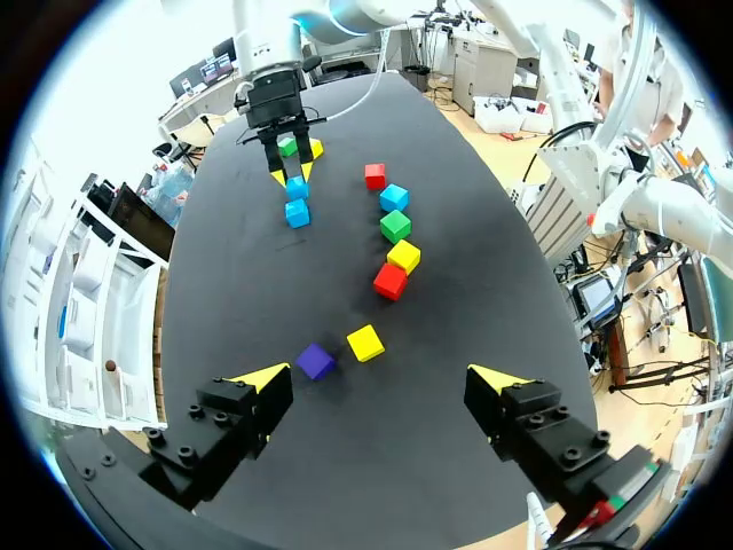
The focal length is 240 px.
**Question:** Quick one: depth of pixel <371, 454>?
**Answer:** Roughly 9.0 in

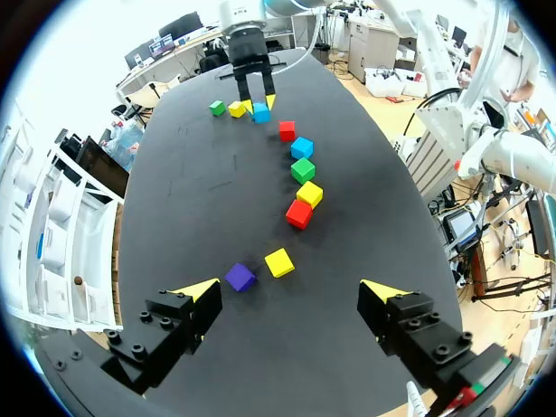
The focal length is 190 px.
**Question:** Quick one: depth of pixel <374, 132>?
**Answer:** Roughly 14.3 in

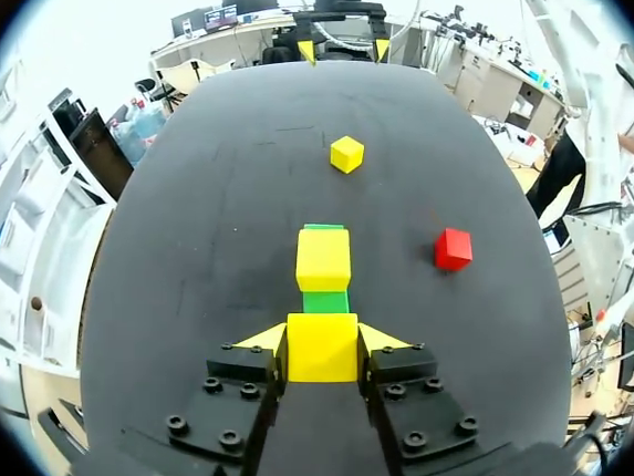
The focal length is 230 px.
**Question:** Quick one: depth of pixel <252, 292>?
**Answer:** Roughly 8.4 in

